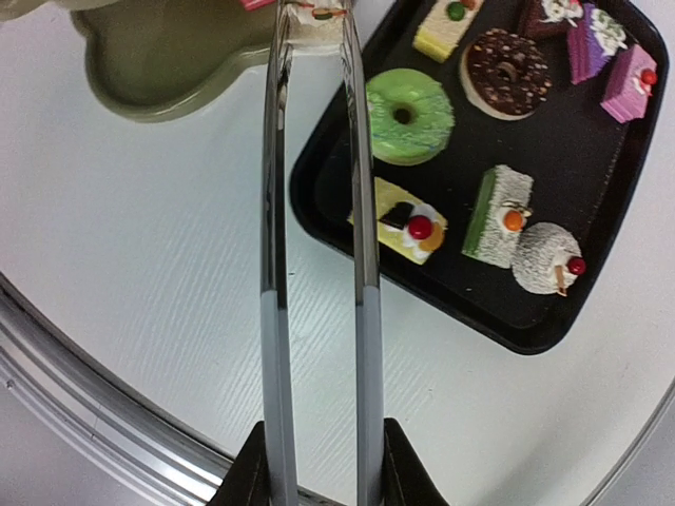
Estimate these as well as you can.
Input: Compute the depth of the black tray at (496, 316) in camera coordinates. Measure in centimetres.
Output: About 26.0 cm.
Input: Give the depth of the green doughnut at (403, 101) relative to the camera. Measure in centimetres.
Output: About 22.3 cm.
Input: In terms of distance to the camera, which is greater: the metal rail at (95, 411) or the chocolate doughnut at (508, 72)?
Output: The metal rail.
